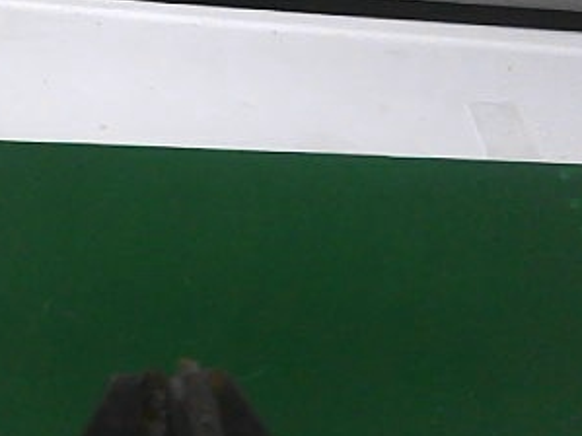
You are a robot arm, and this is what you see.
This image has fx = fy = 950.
Prompt: Which one is closer to the lens, the spot at <509, 413> or the spot at <559, 246>, in this image?
Response: The spot at <509, 413> is closer.

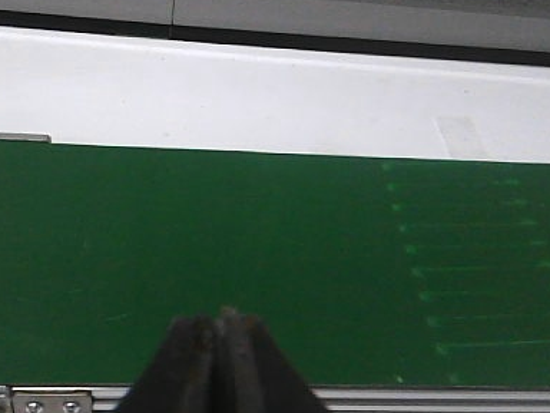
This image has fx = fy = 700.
Prompt: Which one is closer to the lens, the spot at <163, 2> or the spot at <20, 233>, in this image?
Response: The spot at <20, 233> is closer.

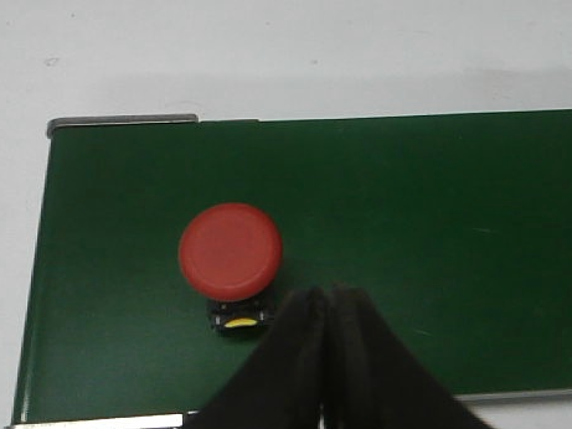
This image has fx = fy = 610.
Prompt: Which one is closer to the lens, the spot at <72, 242> or the spot at <434, 34>, in this image?
Response: The spot at <72, 242> is closer.

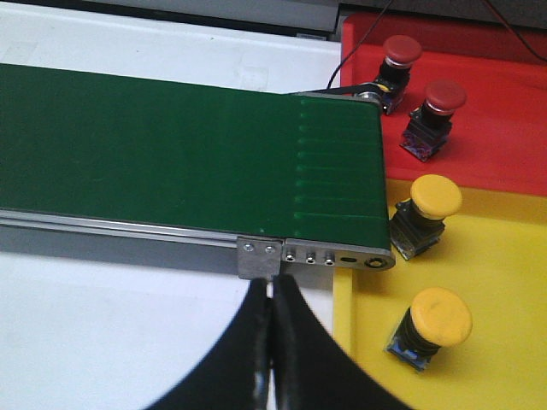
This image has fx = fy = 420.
Prompt: Which one is closer to the lens, the spot at <489, 178> or the spot at <314, 294>, in this image?
Response: The spot at <314, 294> is closer.

